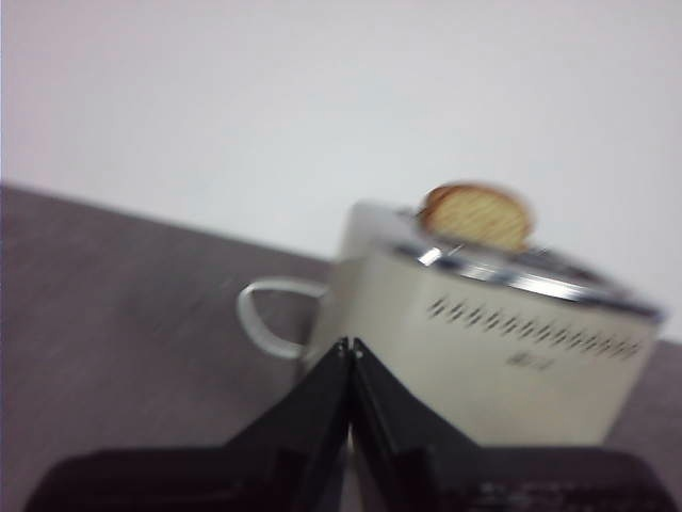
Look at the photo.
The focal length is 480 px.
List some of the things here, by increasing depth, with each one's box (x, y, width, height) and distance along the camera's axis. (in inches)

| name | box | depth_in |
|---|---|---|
| white toaster | [303, 203, 359, 243] | 13.3 |
| toasted bread slice | [420, 185, 112, 67] | 16.2 |

